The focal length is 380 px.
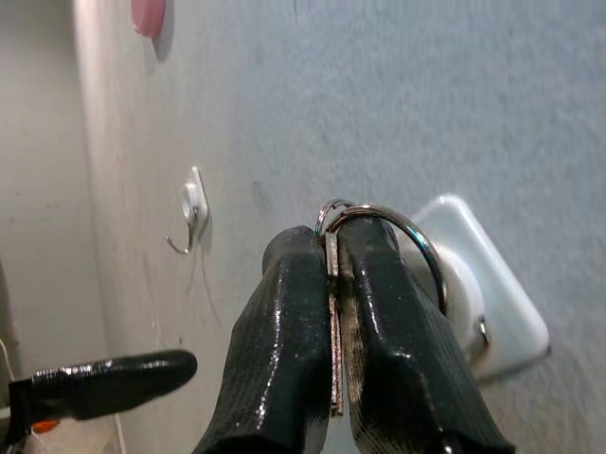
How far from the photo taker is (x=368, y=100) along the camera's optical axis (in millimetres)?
118

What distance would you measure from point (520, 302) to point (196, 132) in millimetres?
239

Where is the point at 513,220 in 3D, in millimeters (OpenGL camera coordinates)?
(46, 0, -84)

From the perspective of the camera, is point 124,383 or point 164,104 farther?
point 164,104

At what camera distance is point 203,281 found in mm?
289

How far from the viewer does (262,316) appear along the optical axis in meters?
0.063

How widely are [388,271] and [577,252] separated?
0.119ft

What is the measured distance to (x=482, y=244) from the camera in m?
0.087

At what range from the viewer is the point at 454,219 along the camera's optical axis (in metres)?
0.092

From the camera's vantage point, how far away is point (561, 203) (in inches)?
2.97

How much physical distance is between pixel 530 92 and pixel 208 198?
212 mm

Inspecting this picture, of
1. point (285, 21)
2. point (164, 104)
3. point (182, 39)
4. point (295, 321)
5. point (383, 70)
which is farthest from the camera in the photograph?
point (164, 104)

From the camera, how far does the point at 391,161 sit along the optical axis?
111 mm

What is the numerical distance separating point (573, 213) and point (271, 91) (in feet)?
0.428

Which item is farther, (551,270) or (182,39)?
(182,39)

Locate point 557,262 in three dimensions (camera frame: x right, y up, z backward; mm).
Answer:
(51, -9, -77)

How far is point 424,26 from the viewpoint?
3.92 inches
